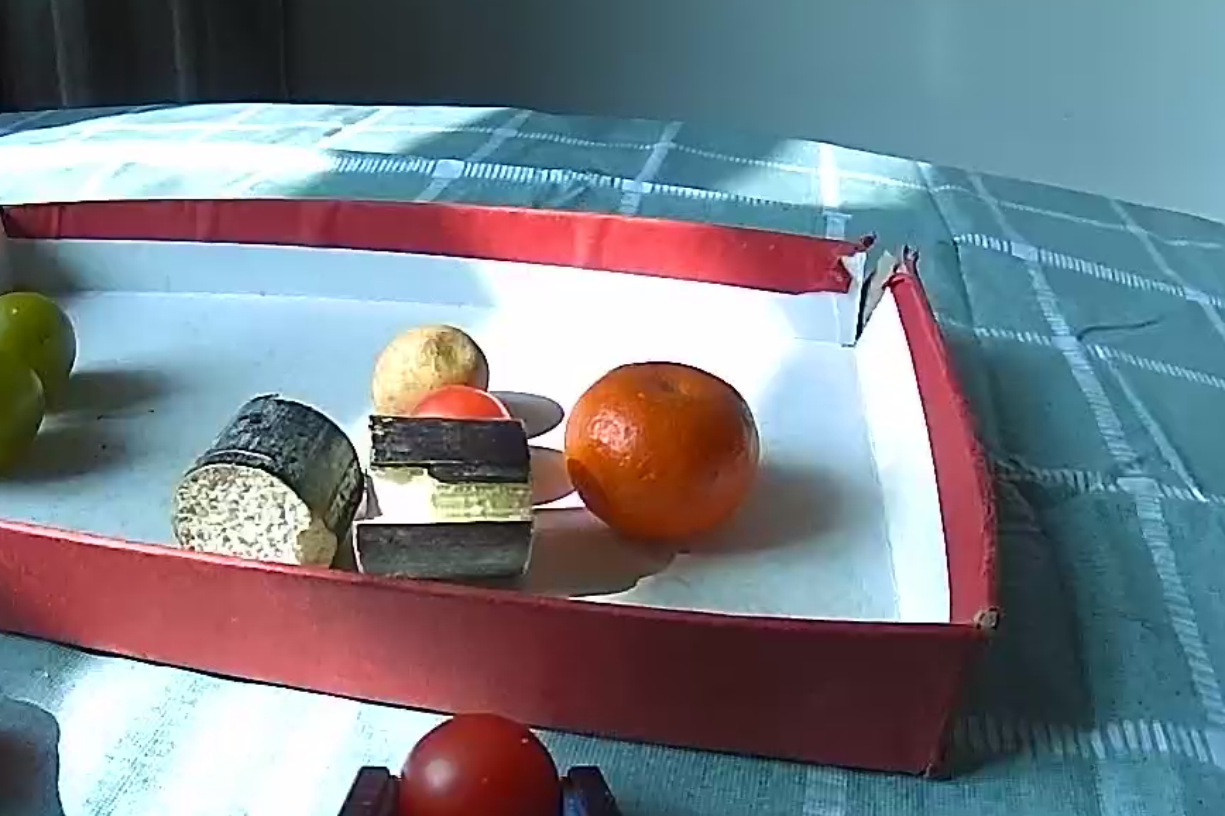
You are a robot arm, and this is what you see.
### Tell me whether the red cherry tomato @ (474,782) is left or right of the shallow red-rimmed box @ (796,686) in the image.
Left.

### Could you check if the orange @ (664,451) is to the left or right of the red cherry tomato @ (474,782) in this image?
Right.

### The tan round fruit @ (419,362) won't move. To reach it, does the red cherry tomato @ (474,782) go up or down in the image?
Up.

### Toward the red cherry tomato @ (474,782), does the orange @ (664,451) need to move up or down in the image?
Down.

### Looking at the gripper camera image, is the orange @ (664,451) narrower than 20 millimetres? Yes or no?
No.

